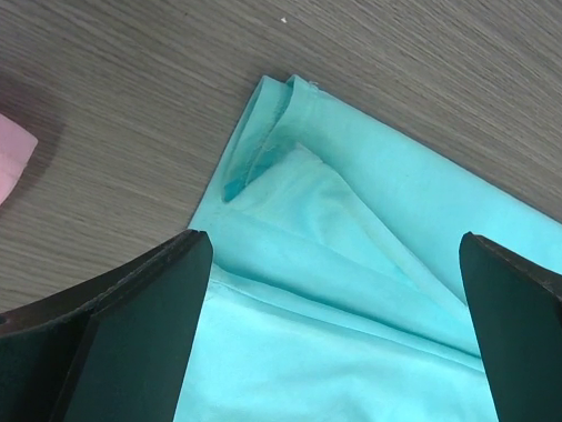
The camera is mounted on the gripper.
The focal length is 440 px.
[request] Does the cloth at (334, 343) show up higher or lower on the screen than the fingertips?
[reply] lower
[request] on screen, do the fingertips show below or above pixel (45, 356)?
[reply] above
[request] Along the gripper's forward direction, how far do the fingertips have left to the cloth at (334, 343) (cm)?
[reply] 1.8 cm
